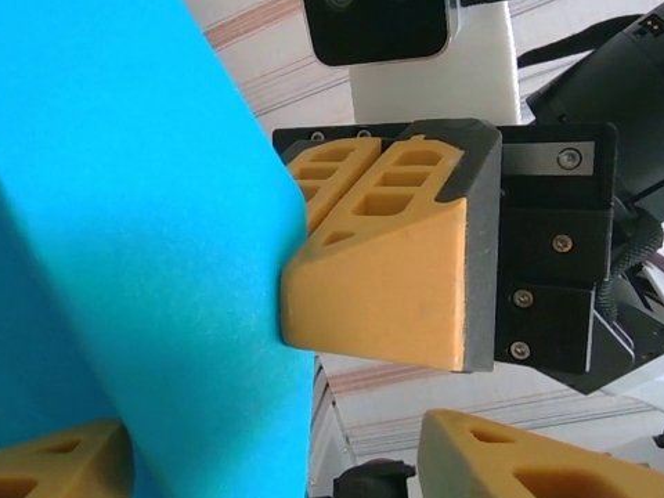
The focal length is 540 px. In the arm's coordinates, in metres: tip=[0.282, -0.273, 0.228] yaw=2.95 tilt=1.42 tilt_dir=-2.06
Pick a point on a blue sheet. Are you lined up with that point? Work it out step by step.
Blue sheet: at (82, 96)
Where the gripper would land if lowered vertically: (250, 439)
Gap right in the image ≈ -0.060 m
Gap up in the image ≈ 0.019 m
Image right, in the arm's axes = (cos(yaw), sin(yaw)) = (cos(2.95), sin(2.95)) = (-0.982, 0.190)
Image up, in the arm's axes = (-sin(yaw), cos(yaw)) = (-0.190, -0.982)
Move = gap right · image right + gap up · image up = -0.060 · (-0.982, 0.190) + 0.019 · (-0.190, -0.982) = (0.055, -0.030) m
Goal = tip + move = (0.282, -0.273) + (0.055, -0.030) = (0.337, -0.303) m
Length of the move = √(0.055² + (-0.030)²) = 0.063 m
Lined up (within 0.02 m)? 0.063 ≥ 0.02, so no
